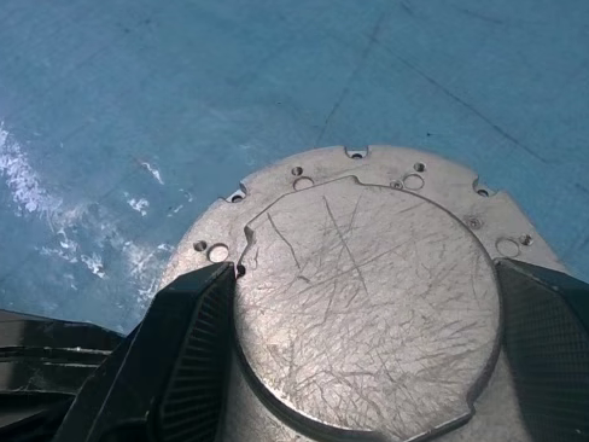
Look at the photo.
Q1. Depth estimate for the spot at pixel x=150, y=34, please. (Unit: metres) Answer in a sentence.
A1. The spot at pixel x=150, y=34 has a depth from the camera of 0.234 metres.

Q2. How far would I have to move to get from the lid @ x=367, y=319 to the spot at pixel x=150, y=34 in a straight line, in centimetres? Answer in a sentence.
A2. A straight line from the lid @ x=367, y=319 to the spot at pixel x=150, y=34 would be 19.8 centimetres long.

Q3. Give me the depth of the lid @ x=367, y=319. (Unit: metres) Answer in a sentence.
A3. The lid @ x=367, y=319 sits 0.093 metres from the camera.

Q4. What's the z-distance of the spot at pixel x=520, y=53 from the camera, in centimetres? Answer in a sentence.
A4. The spot at pixel x=520, y=53 appears at a camera distance of 19.6 centimetres.

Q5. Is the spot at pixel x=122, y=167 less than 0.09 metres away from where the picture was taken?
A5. No

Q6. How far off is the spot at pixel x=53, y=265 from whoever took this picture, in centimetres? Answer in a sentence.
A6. The spot at pixel x=53, y=265 appears at a camera distance of 17.1 centimetres.

